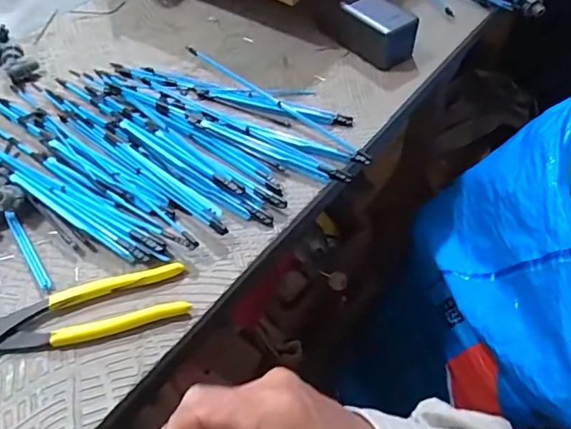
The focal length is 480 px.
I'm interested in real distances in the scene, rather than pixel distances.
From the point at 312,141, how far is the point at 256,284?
0.482 m

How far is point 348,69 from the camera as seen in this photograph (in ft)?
1.858

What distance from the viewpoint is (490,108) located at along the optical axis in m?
1.322

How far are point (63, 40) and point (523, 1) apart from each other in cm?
57.3

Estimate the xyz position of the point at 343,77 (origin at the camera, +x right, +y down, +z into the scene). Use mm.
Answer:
(67, -158, 559)

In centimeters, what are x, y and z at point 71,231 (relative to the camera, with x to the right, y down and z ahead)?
(-18.9, 1.5, 42.3)

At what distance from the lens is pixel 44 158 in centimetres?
47.5

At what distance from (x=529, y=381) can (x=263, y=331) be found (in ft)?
1.880

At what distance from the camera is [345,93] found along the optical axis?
1.782 feet

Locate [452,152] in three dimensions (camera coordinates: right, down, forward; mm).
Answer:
(490, -182, 1429)

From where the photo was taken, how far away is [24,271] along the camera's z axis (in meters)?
0.411

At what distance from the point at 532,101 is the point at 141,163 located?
49.52 inches

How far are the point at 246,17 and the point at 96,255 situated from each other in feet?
1.254

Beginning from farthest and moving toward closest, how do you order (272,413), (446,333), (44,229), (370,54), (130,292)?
(446,333), (370,54), (44,229), (130,292), (272,413)

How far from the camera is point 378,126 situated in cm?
50.9

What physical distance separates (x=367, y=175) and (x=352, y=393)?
1.703ft

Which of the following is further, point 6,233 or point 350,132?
point 350,132

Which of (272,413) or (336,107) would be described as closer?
(272,413)

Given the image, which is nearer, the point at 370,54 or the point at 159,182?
the point at 159,182

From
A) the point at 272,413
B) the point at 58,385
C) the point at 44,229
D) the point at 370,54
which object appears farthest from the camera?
the point at 370,54

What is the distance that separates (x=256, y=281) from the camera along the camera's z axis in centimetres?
91.6

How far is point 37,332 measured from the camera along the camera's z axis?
372 millimetres

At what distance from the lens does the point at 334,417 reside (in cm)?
24.5
